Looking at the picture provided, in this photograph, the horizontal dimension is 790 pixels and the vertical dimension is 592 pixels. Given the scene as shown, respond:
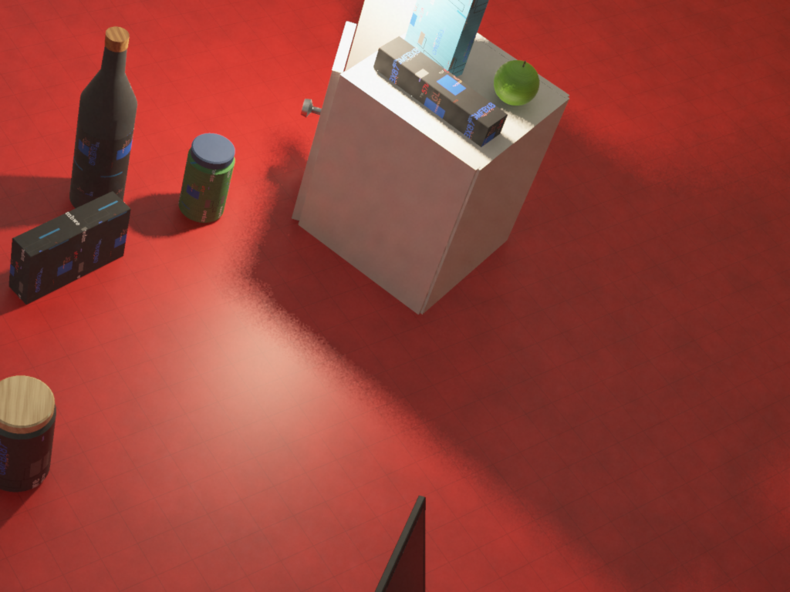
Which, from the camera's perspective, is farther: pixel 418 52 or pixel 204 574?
pixel 418 52

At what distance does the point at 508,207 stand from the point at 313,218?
0.284 m

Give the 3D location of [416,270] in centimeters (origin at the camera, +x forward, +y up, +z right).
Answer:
(201.3, 3.6, 3.0)

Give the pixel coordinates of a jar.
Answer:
[25,432]

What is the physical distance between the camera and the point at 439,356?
2.016 meters

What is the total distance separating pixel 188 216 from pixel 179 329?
20.4cm

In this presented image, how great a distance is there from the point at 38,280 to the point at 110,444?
25.1 centimetres

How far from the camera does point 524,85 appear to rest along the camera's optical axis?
191.1cm

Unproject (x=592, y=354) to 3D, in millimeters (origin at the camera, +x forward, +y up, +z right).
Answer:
(2091, -85, 288)

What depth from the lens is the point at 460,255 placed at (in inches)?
79.98

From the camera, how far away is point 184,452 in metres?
1.807

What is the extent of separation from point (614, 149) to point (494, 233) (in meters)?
0.401

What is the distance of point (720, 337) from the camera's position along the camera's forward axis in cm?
218.0

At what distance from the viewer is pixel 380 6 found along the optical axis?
6.891 ft

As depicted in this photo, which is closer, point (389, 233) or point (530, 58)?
point (389, 233)

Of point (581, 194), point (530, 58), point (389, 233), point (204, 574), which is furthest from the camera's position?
point (530, 58)

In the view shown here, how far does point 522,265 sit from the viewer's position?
7.142 ft

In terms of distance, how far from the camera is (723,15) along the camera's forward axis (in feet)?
9.068
